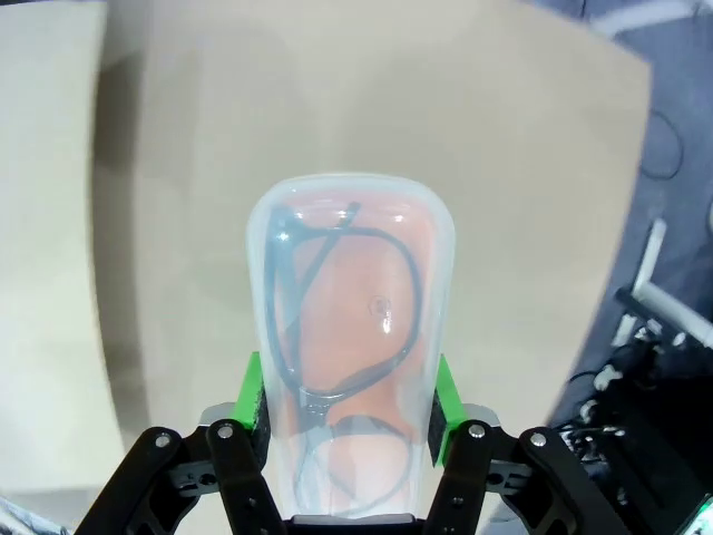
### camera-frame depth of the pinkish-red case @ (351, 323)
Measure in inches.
About 4.8 inches

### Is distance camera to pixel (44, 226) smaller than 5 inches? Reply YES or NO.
NO

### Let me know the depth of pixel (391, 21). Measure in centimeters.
About 19.0 centimeters

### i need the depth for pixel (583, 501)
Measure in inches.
About 2.9 inches

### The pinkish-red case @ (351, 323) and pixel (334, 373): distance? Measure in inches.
About 0.7 inches

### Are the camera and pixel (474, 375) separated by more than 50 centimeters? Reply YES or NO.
NO

